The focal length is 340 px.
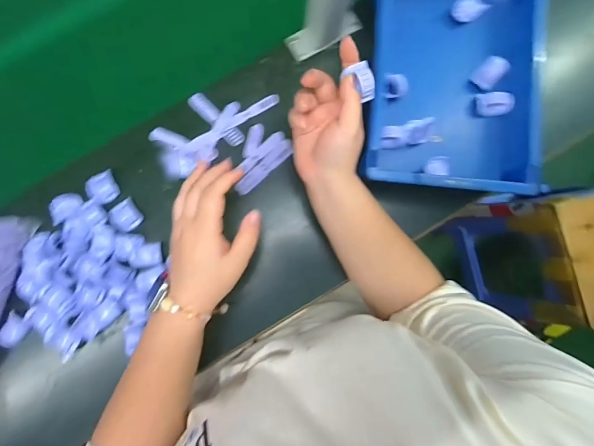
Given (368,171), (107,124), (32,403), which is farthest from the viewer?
(107,124)

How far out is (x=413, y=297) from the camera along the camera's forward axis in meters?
0.405

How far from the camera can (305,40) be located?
470 millimetres

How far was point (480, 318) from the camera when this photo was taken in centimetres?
34.6

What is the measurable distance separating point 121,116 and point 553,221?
0.981m

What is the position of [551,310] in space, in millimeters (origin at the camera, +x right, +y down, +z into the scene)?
(634, 218, 868)

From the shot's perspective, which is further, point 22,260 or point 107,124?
point 107,124

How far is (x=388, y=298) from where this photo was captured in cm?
40.8

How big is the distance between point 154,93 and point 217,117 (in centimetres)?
38.2

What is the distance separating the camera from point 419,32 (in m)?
0.506

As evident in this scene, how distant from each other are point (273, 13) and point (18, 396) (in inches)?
34.48

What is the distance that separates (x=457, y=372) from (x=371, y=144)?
0.848ft

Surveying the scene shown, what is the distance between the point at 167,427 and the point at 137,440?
0.098 feet

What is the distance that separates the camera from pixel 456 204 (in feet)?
1.668

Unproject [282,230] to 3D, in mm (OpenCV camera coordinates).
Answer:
(-23, 11, 530)

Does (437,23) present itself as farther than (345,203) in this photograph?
Yes

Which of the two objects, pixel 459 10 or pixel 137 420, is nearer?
pixel 137 420

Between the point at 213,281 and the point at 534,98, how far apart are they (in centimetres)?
43.8

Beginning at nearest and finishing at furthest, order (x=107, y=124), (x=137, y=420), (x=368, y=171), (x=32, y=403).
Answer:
(x=137, y=420)
(x=368, y=171)
(x=32, y=403)
(x=107, y=124)

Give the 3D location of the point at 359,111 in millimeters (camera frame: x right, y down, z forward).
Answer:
(65, -115, 352)

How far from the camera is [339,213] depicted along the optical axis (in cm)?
39.7

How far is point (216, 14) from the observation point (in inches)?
30.48

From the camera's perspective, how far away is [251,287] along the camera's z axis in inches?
20.28
